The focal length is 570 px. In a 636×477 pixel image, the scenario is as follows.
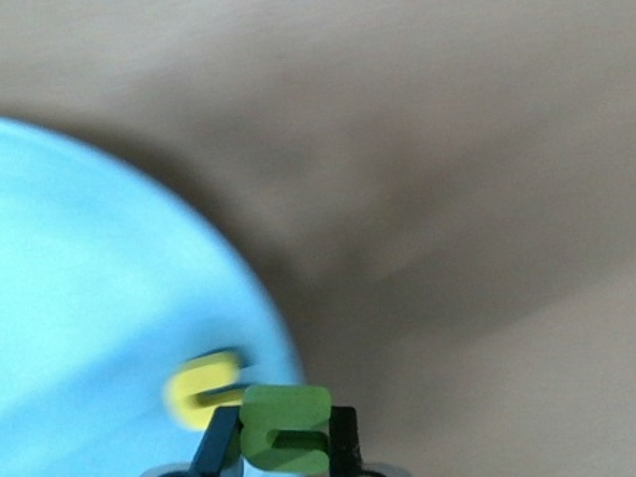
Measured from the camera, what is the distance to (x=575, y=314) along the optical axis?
0.641ft

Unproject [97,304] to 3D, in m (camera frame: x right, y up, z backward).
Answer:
(-0.069, -0.021, -0.179)

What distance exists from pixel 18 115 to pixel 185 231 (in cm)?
6.0

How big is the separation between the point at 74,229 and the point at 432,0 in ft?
0.41

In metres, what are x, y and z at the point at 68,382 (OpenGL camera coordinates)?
(-0.082, -0.047, -0.188)

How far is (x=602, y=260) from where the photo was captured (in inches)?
7.45

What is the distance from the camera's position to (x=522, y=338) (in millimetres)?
197

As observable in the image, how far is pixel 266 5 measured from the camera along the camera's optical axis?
0.515ft

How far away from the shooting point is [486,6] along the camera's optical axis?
16.0 centimetres

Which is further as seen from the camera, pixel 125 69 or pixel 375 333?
pixel 375 333

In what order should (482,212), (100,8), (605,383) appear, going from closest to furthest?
(100,8), (482,212), (605,383)

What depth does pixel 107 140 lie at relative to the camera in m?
0.17

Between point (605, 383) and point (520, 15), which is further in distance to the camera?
point (605, 383)

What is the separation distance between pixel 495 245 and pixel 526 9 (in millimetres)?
72

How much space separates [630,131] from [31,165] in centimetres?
17.9

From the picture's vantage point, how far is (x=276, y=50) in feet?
0.53

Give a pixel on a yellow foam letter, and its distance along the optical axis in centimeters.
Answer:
(200, 389), 18.4 centimeters

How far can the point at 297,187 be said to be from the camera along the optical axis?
0.17 meters
